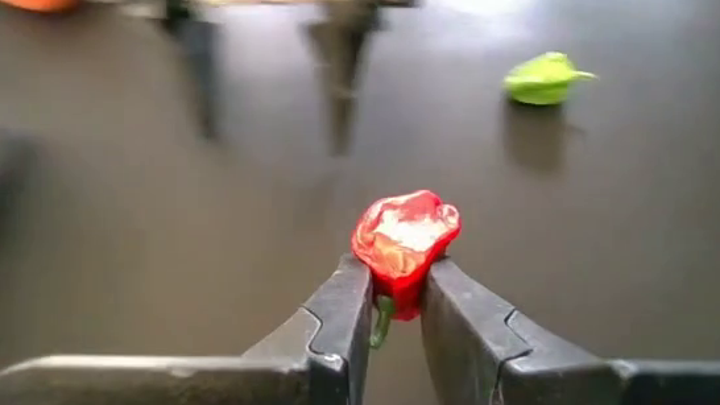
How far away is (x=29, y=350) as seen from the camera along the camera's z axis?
8.73 inches

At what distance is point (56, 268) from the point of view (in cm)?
24.2

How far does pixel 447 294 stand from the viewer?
80 mm

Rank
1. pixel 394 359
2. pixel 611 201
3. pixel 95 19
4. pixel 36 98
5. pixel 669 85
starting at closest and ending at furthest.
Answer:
pixel 394 359 → pixel 611 201 → pixel 669 85 → pixel 36 98 → pixel 95 19

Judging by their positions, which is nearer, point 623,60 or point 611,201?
point 611,201

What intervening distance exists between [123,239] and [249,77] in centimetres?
13.4

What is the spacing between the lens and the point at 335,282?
3.34 inches

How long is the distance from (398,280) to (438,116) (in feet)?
0.61

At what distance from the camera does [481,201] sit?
0.23 m

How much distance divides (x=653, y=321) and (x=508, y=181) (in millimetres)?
95

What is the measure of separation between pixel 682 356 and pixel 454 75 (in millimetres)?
194

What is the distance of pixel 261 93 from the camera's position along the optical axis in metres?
0.29

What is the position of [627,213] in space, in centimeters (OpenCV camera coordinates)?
(14.0, 0.6, 22.3)

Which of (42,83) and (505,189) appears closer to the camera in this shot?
(505,189)

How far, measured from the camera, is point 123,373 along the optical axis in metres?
0.04

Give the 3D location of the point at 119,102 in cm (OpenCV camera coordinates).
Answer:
(-17.0, -7.1, 29.8)

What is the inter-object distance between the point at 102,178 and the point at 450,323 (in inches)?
10.44

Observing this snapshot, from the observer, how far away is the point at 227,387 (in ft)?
0.12

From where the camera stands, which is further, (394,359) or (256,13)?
(256,13)

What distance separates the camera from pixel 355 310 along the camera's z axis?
7.2 centimetres

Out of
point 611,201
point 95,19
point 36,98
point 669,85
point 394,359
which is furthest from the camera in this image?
point 95,19

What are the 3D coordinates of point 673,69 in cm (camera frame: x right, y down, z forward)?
(19.5, -8.3, 26.3)

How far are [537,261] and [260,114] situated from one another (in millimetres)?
189
